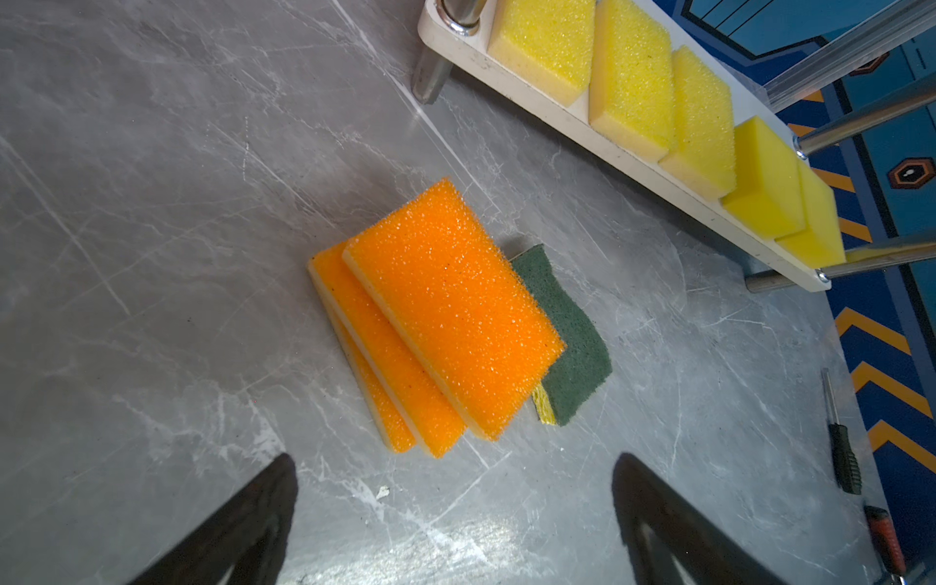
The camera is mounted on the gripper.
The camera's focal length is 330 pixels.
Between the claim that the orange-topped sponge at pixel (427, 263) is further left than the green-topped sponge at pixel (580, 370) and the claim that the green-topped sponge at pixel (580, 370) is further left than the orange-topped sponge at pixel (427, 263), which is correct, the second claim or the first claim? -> The first claim.
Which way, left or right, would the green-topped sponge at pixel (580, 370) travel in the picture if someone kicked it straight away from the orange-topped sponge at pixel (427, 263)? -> Right.
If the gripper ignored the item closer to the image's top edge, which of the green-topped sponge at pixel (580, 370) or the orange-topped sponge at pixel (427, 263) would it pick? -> The green-topped sponge.
